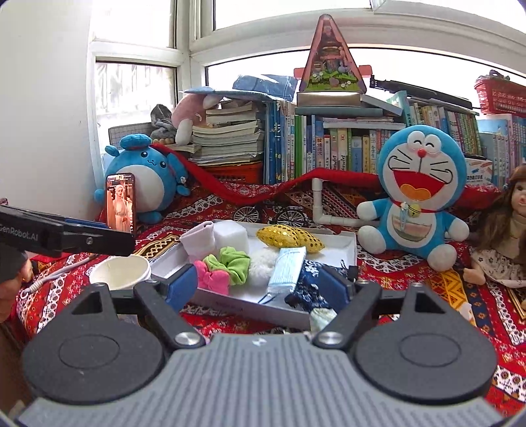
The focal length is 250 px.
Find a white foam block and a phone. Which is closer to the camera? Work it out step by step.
White foam block: pixel (229, 233), depth ≈ 42.1 cm
Phone: pixel (121, 218), depth ≈ 53.1 cm
Comparison: 42.1 < 53.1
Closer: white foam block
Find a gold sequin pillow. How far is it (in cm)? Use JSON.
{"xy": [278, 236], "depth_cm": 38.2}
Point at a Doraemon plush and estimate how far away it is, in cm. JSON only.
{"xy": [422, 174], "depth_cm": 33.4}
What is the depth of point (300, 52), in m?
0.700
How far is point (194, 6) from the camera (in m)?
0.725
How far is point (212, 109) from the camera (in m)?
0.649
